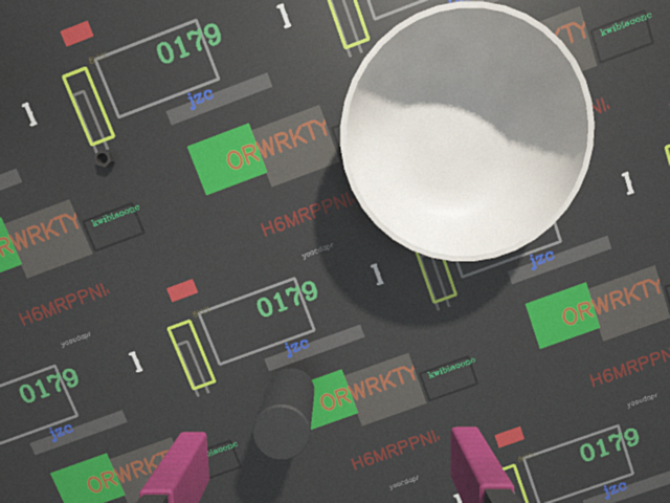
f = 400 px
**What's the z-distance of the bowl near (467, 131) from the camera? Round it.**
25 centimeters

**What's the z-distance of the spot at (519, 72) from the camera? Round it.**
24 centimeters

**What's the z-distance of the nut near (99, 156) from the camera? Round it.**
25 centimeters

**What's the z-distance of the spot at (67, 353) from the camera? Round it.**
27 centimeters

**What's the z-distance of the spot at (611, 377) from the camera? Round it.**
27 centimeters

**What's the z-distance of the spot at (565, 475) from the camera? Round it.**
28 centimeters

